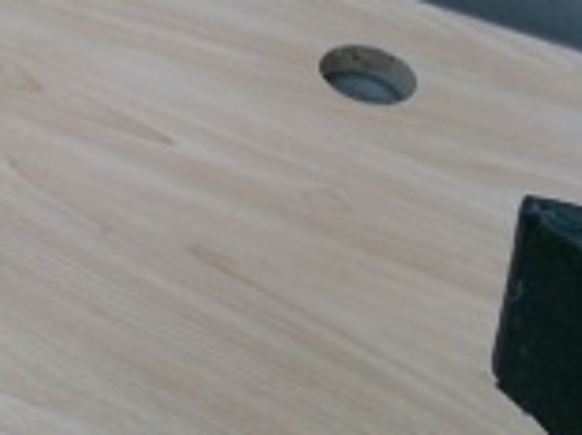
Q1. Estimate the depth separation of point 399,13 relative to point 272,279. No need to be exact.
A1. 15cm.

Q2. distance from camera to point 80,410? No need to be exact.
A2. 27cm.

Q3. How far does point 125,189 lie from the point of view of this shot? No need to be exact.
A3. 35cm.

Q4. Pick the nearer of point 535,365 and point 88,335.
A4. Point 535,365.

Q5. what is distance of point 306,388 to the camera
No need to be exact.
A5. 30cm.

Q6. I want to know how far point 88,335 is from point 272,279. No need to be exact.
A6. 8cm.

